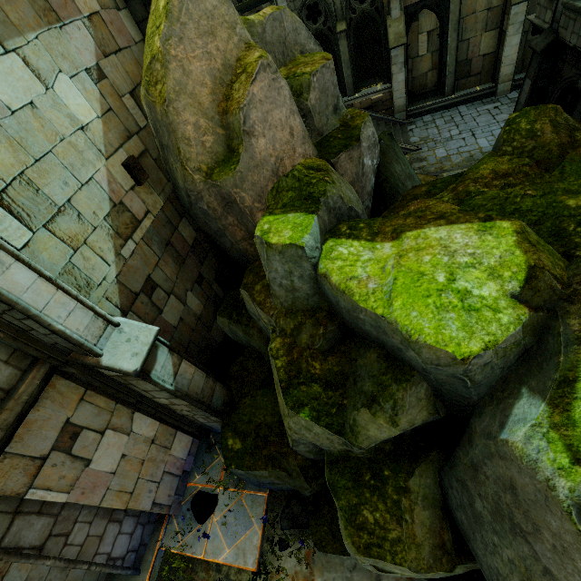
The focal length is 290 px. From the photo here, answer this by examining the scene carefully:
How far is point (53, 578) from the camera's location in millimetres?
5238

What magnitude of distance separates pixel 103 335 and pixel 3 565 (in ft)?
13.8

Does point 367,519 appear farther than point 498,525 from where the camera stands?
Yes

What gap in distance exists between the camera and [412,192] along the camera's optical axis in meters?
6.99

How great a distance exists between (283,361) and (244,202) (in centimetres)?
298

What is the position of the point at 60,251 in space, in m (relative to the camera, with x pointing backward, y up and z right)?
(-4.63, 0.63, -3.67)

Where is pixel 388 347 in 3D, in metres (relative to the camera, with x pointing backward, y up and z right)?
(-3.47, -0.68, 1.18)

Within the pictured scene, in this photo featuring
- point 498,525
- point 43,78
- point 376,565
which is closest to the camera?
point 498,525

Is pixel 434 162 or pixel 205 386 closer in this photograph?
pixel 205 386

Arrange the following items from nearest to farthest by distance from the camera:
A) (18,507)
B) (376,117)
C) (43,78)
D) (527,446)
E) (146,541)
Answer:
1. (527,446)
2. (18,507)
3. (43,78)
4. (146,541)
5. (376,117)

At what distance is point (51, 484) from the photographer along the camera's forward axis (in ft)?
13.7

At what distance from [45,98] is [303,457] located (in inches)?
291

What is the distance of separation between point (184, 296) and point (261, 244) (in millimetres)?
3856

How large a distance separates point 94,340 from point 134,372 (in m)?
0.73

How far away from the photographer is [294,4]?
1698 cm

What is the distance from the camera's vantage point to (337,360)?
4426 mm

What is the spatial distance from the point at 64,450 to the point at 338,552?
14.9 ft

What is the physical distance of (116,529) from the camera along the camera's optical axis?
552 cm

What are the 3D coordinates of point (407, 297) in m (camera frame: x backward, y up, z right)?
(-3.15, -0.07, 1.26)

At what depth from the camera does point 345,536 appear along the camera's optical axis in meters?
3.78

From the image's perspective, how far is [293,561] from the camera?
5.36 meters

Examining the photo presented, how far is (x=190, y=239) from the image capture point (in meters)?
7.70

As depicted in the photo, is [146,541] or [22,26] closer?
[22,26]
